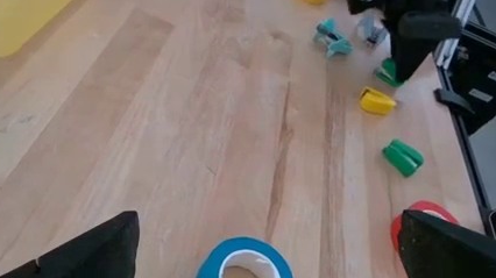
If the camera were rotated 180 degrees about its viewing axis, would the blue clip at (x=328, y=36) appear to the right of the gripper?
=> no
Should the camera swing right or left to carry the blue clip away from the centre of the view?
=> left
